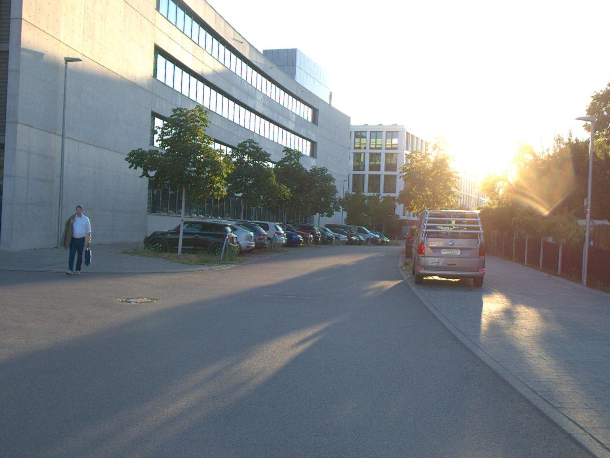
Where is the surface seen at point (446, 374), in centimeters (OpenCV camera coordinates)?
(150, 148, 675)

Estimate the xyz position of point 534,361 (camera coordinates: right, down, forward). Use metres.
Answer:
(2.72, 1.50, 7.49)

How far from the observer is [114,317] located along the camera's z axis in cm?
1064

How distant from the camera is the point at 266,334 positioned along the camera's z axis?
914 centimetres

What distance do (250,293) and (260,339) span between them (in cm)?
559

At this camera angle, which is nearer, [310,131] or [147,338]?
[147,338]

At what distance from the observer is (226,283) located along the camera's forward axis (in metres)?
16.8

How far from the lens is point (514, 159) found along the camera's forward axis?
35.2 metres

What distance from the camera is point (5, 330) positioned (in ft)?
30.4

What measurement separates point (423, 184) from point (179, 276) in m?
9.23

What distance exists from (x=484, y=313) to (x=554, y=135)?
2615 cm

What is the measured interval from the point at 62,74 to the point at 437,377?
23.0 m

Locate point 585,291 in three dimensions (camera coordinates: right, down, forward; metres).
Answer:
(7.38, 1.56, 16.60)

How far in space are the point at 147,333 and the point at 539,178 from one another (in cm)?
2926

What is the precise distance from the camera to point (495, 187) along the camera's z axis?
114 feet

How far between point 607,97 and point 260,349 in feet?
175

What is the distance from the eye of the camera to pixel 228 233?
2608 cm

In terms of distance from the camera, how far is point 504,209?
3631 centimetres

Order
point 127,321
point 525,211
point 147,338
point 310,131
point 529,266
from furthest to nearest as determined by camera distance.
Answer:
point 310,131 → point 525,211 → point 529,266 → point 127,321 → point 147,338

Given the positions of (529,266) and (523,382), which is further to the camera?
(529,266)

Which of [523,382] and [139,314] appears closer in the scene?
[523,382]

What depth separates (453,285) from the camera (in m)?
17.2

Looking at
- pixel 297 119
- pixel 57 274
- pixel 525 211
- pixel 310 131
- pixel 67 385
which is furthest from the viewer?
pixel 310 131
